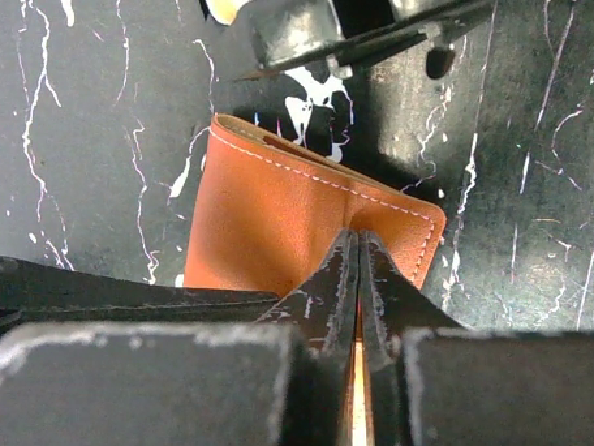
Operator: Which way is the small brown leather-like folding wallet @ (275, 201), left or right of the gripper jaws? Reply in plain English.
Robot: Confirmed: left.
